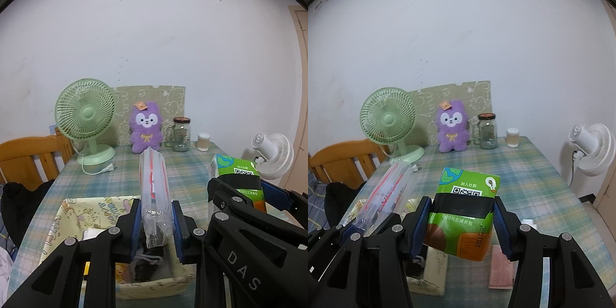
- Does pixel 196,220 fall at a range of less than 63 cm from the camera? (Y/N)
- Y
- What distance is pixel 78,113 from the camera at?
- 40.7 cm
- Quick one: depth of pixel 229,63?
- 58.0 cm
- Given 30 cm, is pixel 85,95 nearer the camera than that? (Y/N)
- N
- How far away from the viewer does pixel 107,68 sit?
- 54.1 cm
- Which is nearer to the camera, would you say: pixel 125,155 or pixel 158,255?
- pixel 158,255
